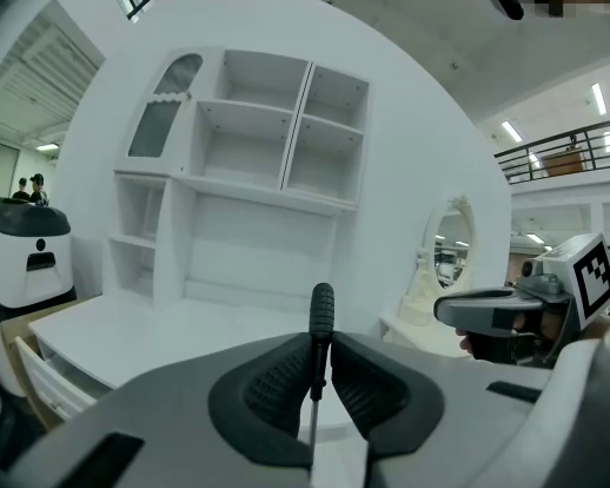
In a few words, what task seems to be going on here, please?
Using grippers near some furniture

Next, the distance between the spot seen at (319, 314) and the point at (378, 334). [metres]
Approx. 1.104 metres.

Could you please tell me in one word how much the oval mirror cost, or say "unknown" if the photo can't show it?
Unknown

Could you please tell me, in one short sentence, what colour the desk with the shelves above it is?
The desk is white.

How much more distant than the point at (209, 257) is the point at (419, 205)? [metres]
Approx. 0.174 metres.

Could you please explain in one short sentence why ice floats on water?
Ice floats because it is less dense than liquid water.

